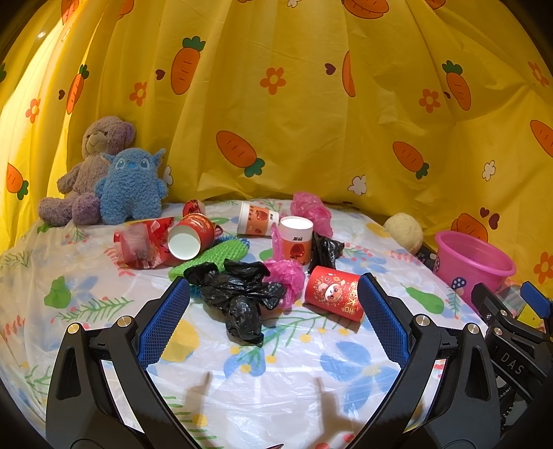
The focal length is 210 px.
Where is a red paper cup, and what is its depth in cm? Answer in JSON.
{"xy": [331, 290], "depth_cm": 23.9}
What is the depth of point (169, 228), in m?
0.32
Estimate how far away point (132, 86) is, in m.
0.46
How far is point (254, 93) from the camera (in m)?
0.51
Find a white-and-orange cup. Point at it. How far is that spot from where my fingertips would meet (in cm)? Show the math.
Where the fingertips would meet: at (273, 275), depth ≈ 13.1 cm
White-and-orange cup: at (256, 220), depth ≈ 42.2 cm
Forward = object depth - fingertip depth = 42.2 - 13.1 = 29.1 cm
Right of the fingertips ≈ -3.5 cm
Down from the fingertips ≈ -3.4 cm
Total distance = sqrt(forward^2 + right^2 + down^2) = sqrt(29.1^2 + (-3.5)^2 + (-3.4)^2) = 29.5 cm
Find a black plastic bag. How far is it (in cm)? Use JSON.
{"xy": [327, 250], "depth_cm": 33.8}
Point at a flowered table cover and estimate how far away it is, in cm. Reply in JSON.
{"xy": [321, 373], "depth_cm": 17.2}
